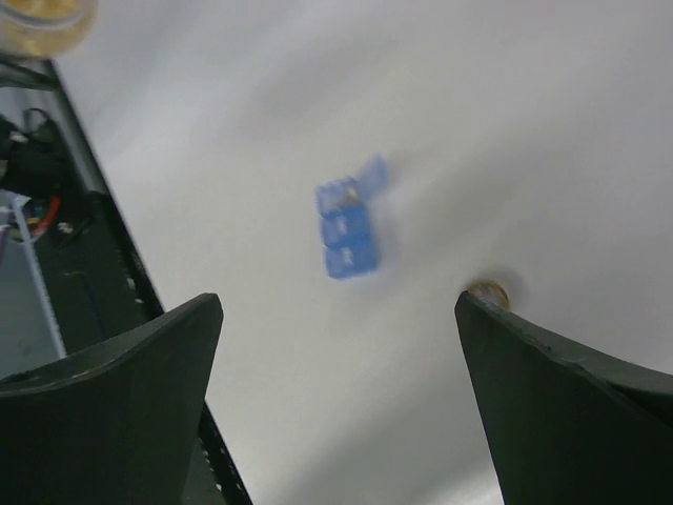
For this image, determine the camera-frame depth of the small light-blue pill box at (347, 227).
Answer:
Approx. 35.6 centimetres
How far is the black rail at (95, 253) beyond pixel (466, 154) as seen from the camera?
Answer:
Approx. 13.9 centimetres
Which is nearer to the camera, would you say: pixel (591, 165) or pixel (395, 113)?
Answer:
Pixel (591, 165)
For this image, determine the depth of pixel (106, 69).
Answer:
Approx. 56.8 centimetres
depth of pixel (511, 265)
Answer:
Approx. 32.2 centimetres
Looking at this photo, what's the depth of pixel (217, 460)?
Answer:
Approx. 38.7 centimetres
